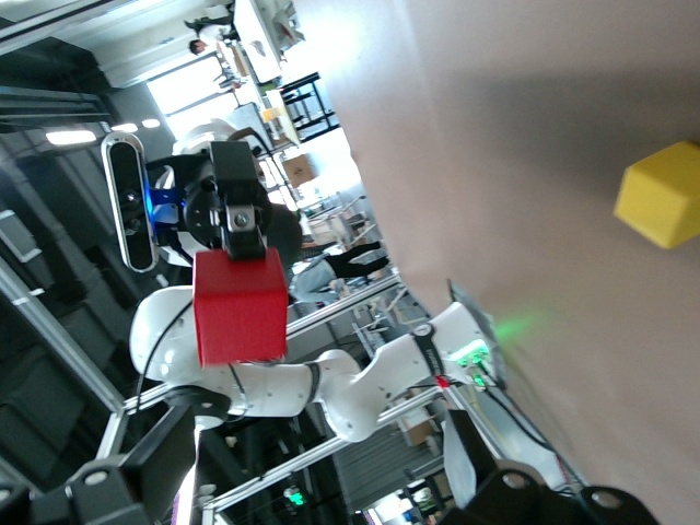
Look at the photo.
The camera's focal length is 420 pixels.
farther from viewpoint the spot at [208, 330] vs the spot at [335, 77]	The spot at [335, 77].
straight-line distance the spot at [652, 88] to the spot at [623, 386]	0.368 m.
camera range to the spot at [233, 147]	0.367 m.
